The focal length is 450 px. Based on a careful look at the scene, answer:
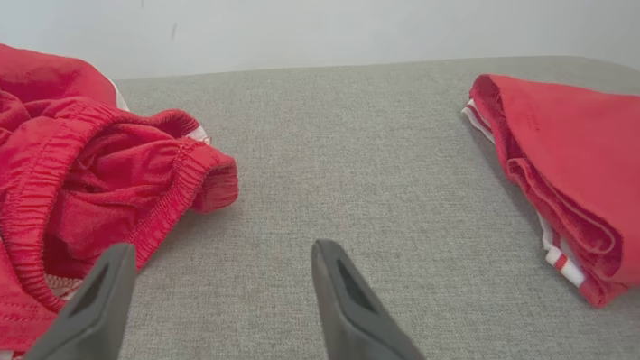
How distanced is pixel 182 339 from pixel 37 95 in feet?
0.533

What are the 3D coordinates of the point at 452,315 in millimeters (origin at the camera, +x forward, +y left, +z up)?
(199, -57, -59)

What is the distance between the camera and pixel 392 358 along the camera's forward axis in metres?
0.076

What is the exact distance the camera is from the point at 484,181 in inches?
10.86

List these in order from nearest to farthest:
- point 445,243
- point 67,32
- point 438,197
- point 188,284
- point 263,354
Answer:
point 263,354 → point 188,284 → point 445,243 → point 438,197 → point 67,32

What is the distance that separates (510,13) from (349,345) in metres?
0.596

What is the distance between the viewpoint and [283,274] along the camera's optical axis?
0.209 metres

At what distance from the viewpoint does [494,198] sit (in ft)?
0.864

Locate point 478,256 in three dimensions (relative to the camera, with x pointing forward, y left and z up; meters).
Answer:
(0.228, -0.076, -0.038)

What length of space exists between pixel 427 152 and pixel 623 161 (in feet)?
0.321

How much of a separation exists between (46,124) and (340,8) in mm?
444

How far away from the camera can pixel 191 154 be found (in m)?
0.193

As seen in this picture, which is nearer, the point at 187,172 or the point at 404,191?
the point at 187,172

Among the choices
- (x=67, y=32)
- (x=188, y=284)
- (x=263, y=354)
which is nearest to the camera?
(x=263, y=354)

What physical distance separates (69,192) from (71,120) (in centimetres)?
3.5

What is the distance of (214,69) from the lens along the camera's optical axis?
23.23 inches

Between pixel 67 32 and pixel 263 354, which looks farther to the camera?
pixel 67 32

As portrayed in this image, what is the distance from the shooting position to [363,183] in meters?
0.269

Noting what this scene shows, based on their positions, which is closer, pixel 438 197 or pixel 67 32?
pixel 438 197

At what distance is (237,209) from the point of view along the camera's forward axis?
0.802 feet

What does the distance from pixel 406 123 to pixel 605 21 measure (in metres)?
0.415

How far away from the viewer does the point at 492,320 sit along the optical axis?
0.651ft

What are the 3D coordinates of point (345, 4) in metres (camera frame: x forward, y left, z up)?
(0.569, -0.026, 0.205)
